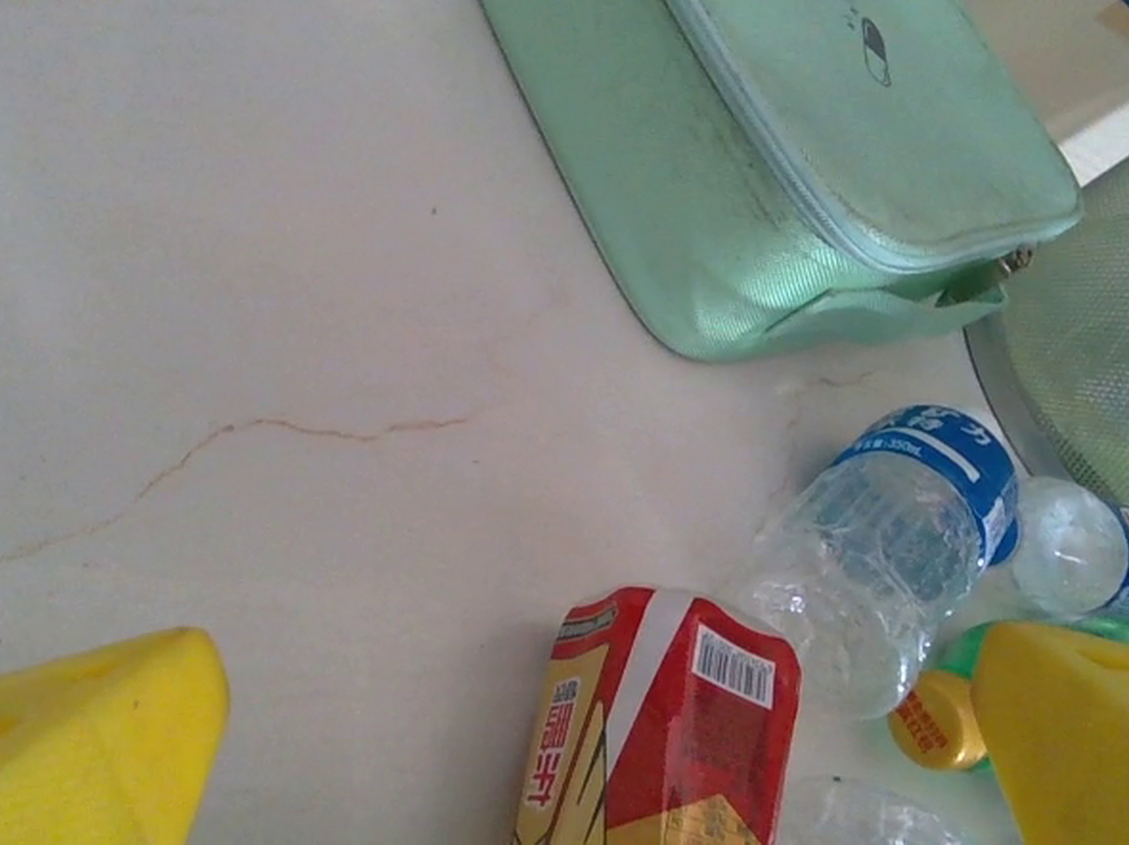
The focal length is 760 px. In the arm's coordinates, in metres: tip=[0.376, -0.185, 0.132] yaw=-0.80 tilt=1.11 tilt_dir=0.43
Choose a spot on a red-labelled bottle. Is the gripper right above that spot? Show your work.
Red-labelled bottle: pixel (668, 721)
Spot straight below the gripper: (325, 751)
Gap right in the image ≈ 0.058 m
Gap up in the image ≈ 0.004 m
Image right, in the arm's axes = (cos(yaw), sin(yaw)) = (cos(-0.80), sin(-0.80)) = (0.697, -0.717)
Image up, in the arm's axes = (-sin(yaw), cos(yaw)) = (0.717, 0.697)
Move = gap right × image right + gap up × image up = 0.058 × (0.697, -0.717) + 0.004 × (0.717, 0.697) = (0.043, -0.039) m
Target = tip + move = (0.376, -0.185) + (0.043, -0.039) = (0.419, -0.224) m
Length of the move = √(0.043² + (-0.039)²) = 0.058 m
Lined up (within 0.02 m)? 0.058 ≥ 0.02, so no
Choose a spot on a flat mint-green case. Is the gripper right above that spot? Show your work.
Flat mint-green case: pixel (775, 138)
Spot straight below the gripper: (325, 751)
Gap right in the image ≈ 0.084 m
Gap up in the image ≈ 0.170 m
Image right, in the arm's axes = (cos(yaw), sin(yaw)) = (cos(-0.80), sin(-0.80)) = (0.697, -0.717)
Image up, in the arm's axes = (-sin(yaw), cos(yaw)) = (0.717, 0.697)
Move = gap right × image right + gap up × image up = 0.084 × (0.697, -0.717) + 0.170 × (0.717, 0.697) = (0.180, 0.058) m
Target = tip + move = (0.376, -0.185) + (0.180, 0.058) = (0.556, -0.127) m
Length of the move = √(0.180² + 0.058²) = 0.189 m
Lined up (within 0.02 m)? 0.189 ≥ 0.02, so no
